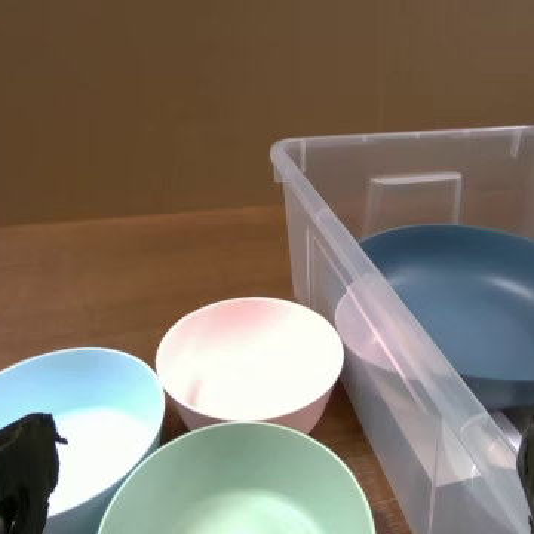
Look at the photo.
Operator: Is the separation between the pale pink cup at pixel [249, 358] and the tool tip below 0.5 m? Reply YES or NO.
Robot: YES
Operator: How far is the light blue bowl at pixel [91, 386] from the end of the gripper fingers? In meters, please.
Robot: About 0.258 m
Operator: What's the sideways correction so the jaws line up with the dark blue round bowl at pixel [519, 313]? In meters, please.
Robot: Right by 0.177 m
Operator: How far forward is the dark blue round bowl at pixel [519, 313], measured from the fingertips along where the gripper points? In meters, please.
Robot: About 0.250 m
